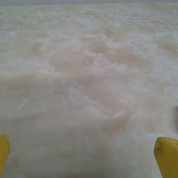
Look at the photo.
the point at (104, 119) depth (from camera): 17 cm
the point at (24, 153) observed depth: 14 cm
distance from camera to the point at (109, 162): 14 cm
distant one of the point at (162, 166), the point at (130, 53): the point at (130, 53)
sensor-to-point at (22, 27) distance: 29 cm
